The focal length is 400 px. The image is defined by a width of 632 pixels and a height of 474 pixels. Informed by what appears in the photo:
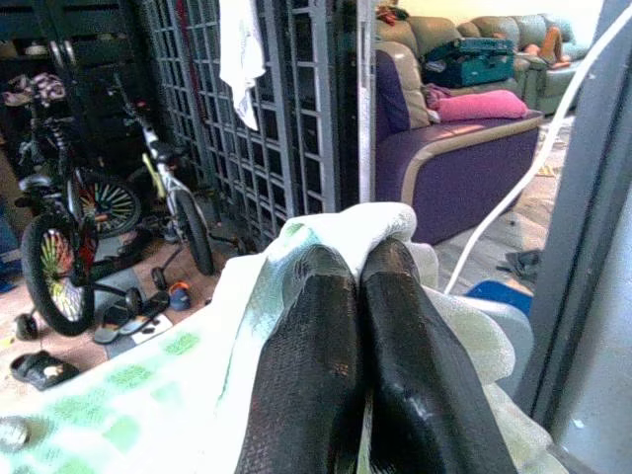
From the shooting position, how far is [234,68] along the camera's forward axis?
4.175ft

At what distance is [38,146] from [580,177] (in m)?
1.61

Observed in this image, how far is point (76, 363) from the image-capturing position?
1248 millimetres

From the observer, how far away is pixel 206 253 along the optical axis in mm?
1487

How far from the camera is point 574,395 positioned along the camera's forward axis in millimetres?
773

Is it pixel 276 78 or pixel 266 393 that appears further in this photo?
pixel 276 78

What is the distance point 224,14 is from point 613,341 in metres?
1.25

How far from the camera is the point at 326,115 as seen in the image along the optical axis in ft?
3.56

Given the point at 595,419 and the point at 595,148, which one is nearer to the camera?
the point at 595,148

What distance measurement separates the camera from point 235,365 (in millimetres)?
113

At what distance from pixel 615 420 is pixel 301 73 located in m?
1.05

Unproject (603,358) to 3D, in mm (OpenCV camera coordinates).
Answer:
(505, 224, 705)

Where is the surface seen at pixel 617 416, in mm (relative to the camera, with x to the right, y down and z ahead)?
(538, 331, 719)

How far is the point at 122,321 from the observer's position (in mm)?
1373

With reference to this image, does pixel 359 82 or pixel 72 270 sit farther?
pixel 72 270

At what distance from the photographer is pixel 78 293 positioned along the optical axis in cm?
137.5

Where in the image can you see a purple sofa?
(464, 167)

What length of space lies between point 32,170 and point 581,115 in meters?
1.52
